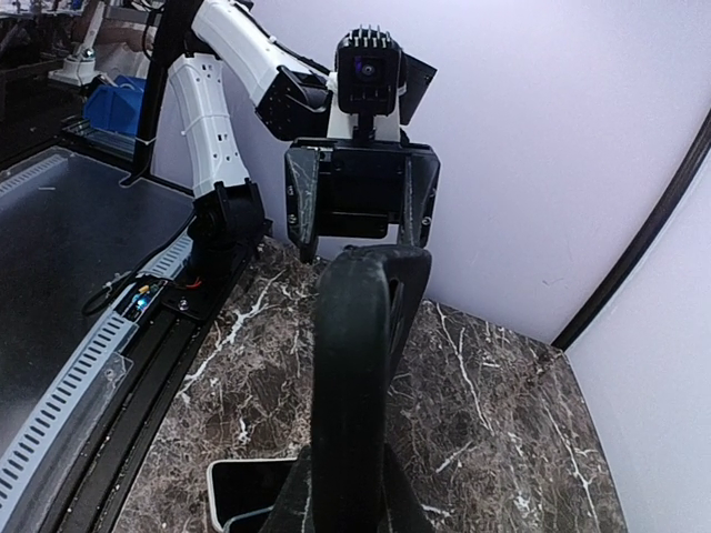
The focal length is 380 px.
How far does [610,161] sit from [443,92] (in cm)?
35.9

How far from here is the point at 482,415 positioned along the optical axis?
51.9 centimetres

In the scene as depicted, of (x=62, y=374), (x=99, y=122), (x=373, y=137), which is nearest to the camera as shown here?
(x=373, y=137)

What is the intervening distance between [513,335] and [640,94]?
0.554m

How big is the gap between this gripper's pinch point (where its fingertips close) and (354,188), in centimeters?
18.9

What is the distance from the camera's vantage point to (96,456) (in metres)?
0.279

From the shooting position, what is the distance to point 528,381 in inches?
24.68

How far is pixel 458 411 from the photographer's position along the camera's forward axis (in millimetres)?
509

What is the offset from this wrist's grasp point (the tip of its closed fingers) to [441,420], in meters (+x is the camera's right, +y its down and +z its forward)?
(0.133, 0.159, 0.393)

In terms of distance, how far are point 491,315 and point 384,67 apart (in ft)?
2.321

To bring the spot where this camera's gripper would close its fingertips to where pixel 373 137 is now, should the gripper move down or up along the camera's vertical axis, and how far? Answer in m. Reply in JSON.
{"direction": "up", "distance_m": 0.143}

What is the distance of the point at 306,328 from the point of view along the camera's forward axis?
1.760 ft

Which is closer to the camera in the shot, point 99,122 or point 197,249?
point 197,249

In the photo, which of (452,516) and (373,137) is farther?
(452,516)

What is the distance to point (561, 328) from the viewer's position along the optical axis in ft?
2.639

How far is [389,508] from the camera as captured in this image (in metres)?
0.064

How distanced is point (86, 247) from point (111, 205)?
0.409 ft

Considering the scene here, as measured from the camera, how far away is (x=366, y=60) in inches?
7.52

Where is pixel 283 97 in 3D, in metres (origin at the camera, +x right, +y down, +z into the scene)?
(-0.057, -0.160, 0.330)

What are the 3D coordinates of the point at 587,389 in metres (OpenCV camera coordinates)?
(0.521, 0.261, 0.678)

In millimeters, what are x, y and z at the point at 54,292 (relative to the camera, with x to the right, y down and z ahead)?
(-371, 32, 390)

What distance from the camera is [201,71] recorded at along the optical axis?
0.427 m

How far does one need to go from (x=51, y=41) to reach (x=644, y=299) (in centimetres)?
409.7

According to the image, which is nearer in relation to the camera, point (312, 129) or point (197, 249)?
point (312, 129)

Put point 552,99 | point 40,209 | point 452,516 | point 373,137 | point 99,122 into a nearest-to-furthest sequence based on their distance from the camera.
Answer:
point 373,137, point 452,516, point 40,209, point 552,99, point 99,122

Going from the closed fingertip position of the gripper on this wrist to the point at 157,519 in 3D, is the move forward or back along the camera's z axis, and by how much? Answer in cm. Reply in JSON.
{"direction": "forward", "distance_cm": 16.6}

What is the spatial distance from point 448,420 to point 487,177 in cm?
42.1
